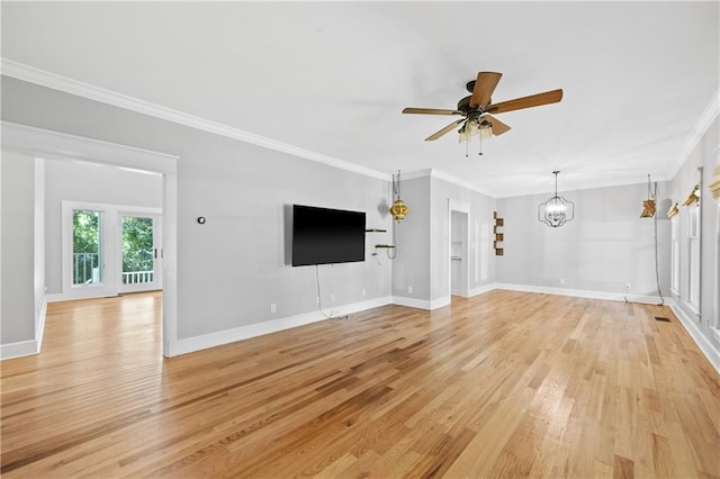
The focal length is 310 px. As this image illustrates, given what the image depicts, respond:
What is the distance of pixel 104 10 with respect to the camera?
6.27ft

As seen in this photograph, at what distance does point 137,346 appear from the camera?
3758 mm

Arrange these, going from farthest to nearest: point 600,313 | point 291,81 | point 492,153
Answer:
point 600,313 → point 492,153 → point 291,81

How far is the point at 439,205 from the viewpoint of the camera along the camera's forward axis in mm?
6160

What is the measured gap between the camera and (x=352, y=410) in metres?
2.37

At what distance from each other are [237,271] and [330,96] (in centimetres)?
239

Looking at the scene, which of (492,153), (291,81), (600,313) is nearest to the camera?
(291,81)

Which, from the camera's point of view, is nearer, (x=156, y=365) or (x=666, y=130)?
(x=156, y=365)

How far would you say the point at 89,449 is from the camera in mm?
1909

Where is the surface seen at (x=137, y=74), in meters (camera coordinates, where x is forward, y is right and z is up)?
(2.64, -1.87, 1.39)

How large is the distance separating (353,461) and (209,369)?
1925mm

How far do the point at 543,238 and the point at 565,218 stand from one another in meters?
0.68

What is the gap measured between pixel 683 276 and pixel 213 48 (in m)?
7.24

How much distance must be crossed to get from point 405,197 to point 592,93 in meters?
3.65

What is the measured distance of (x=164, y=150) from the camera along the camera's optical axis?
11.1 feet

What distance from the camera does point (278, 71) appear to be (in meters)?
2.57

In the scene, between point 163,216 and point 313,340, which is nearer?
point 163,216

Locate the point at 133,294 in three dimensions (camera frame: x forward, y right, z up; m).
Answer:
(7.63, -5.52, -1.33)

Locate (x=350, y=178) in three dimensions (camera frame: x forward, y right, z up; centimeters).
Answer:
(557, -17, 109)

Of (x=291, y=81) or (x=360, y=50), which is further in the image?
(x=291, y=81)

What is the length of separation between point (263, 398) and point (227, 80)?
8.88 feet

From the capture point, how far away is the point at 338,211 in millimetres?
5051

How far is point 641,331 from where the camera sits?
181 inches
